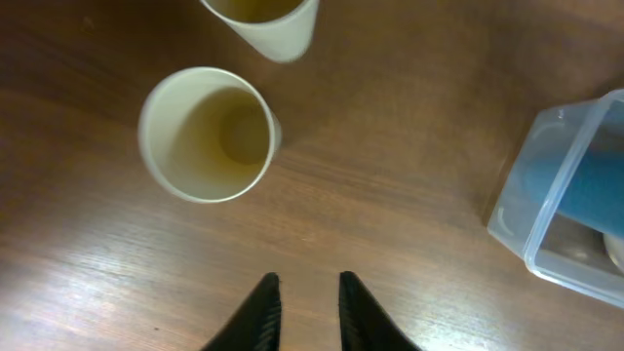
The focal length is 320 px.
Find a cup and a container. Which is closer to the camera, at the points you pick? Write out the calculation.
Cup: pixel (271, 33), depth ≈ 22.5 cm
Container: pixel (553, 178), depth ≈ 29.4 cm
Depths: 22.5 < 29.4
Closer to the camera: cup
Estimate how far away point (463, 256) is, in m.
0.40
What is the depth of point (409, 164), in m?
0.39
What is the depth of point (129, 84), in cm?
38.1
